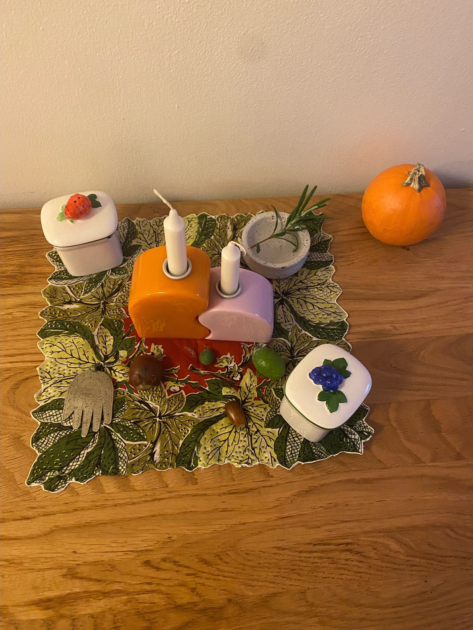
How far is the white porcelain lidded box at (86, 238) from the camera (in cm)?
64.8
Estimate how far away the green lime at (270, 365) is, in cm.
61.3
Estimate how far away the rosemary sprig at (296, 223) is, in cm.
71.1
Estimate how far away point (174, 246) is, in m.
0.527
